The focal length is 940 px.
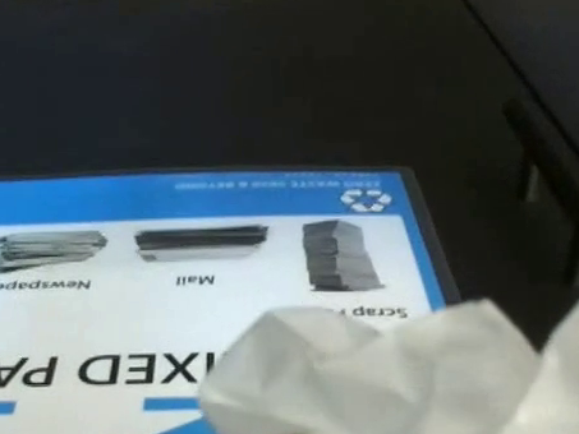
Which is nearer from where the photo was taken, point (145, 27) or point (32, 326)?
point (32, 326)

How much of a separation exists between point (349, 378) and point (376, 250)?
280 millimetres

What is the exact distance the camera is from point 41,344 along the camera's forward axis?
35.0cm

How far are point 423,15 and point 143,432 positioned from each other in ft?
1.574

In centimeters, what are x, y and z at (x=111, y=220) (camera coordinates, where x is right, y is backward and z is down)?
(-8.3, -43.8, 0.2)

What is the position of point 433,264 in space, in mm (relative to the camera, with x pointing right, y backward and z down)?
(61, -402, 21)

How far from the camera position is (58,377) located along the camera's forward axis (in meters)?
0.333

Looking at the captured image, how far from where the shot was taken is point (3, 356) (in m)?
0.343

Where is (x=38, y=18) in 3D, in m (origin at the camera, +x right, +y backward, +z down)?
(-0.186, -0.707, -0.146)

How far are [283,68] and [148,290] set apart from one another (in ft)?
0.901

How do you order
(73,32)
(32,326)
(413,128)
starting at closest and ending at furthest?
1. (32,326)
2. (413,128)
3. (73,32)

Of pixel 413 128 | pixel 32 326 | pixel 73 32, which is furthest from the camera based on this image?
pixel 73 32

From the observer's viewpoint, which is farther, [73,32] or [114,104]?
[73,32]

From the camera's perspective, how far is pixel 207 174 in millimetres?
479

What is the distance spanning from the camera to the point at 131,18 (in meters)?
0.707

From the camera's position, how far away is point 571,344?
0.124m

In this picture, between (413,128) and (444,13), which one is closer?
(413,128)

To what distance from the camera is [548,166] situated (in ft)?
1.385

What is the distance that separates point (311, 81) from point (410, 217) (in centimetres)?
18.4

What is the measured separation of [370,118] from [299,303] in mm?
201

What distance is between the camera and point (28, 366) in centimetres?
33.9

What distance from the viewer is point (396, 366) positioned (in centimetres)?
13.5
